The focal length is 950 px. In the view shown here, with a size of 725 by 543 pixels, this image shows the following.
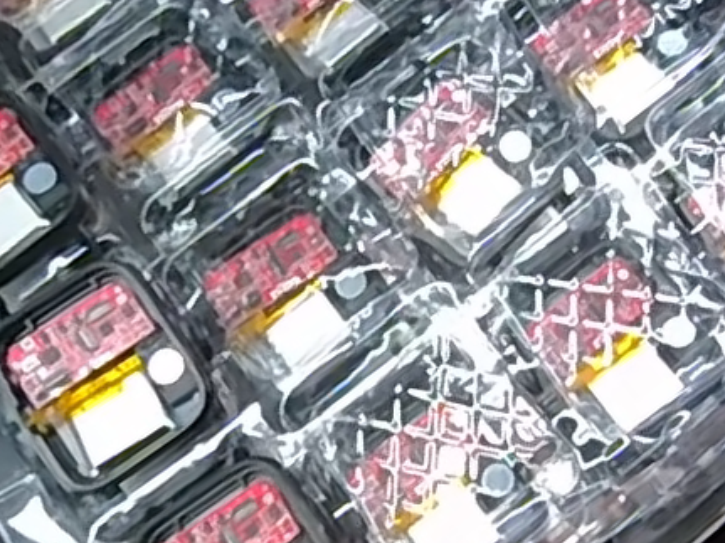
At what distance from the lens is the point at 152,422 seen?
216 mm

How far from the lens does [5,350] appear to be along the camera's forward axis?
223 millimetres

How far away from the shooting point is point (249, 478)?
21.0 centimetres

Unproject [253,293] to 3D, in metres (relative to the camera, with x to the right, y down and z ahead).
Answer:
(-0.024, 0.005, 0.228)

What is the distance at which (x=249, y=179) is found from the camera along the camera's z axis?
230mm

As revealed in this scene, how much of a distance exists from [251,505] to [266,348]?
0.036m

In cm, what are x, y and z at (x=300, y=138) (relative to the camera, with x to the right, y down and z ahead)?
(-1.4, -3.1, 22.9)

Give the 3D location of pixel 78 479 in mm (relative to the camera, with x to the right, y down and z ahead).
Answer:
(-59, 45, 216)

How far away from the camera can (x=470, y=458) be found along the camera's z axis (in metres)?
0.203

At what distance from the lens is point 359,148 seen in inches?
8.87

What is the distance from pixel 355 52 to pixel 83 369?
0.095 m

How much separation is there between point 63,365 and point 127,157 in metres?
0.055

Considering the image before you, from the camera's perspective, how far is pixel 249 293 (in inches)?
8.99

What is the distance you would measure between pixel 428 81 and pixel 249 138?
45mm

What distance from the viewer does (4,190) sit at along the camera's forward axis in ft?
0.767

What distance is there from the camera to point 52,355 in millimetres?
222

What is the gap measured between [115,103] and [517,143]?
10.0 centimetres

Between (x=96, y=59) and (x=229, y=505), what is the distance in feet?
0.373
